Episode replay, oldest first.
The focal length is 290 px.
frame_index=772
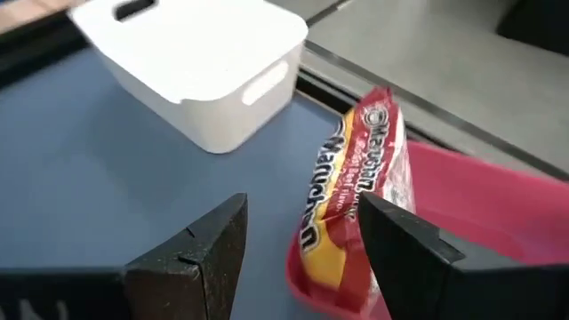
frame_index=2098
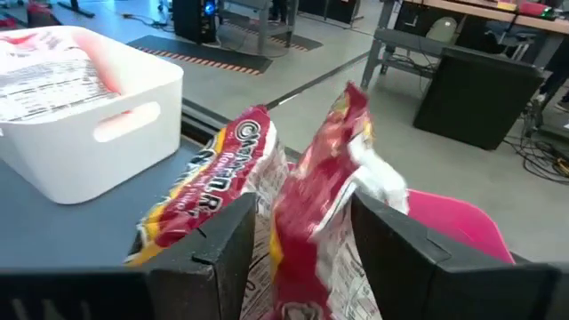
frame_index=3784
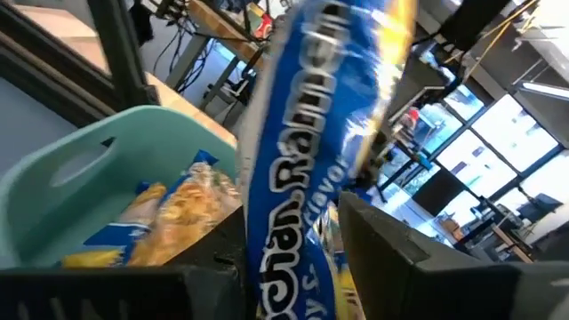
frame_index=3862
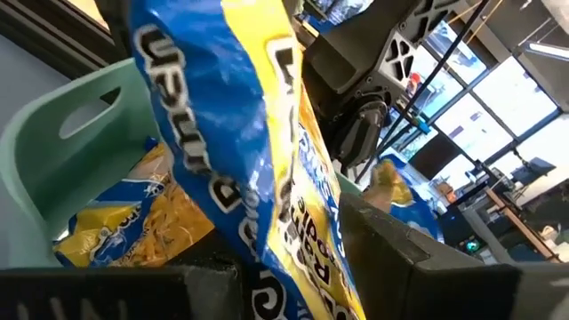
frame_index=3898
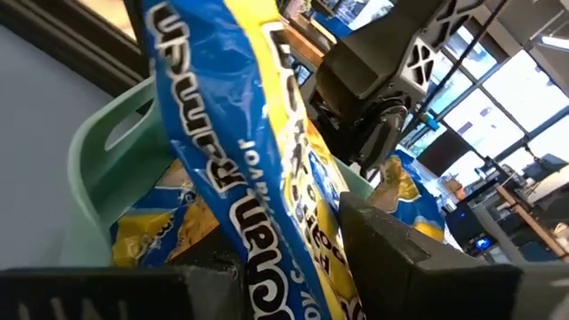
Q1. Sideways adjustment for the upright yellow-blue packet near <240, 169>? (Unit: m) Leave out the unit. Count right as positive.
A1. -0.020

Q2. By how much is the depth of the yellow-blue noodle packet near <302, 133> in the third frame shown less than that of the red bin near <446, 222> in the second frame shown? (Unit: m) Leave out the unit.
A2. 0.122

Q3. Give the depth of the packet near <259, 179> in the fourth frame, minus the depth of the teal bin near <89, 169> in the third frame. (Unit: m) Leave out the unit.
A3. -0.092

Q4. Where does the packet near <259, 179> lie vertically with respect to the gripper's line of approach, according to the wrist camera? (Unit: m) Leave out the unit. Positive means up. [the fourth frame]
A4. +0.031

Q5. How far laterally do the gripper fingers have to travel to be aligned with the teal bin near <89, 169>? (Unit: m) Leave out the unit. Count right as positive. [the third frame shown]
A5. -0.111

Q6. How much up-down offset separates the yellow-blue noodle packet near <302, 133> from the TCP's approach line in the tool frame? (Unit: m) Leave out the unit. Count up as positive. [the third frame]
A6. +0.038

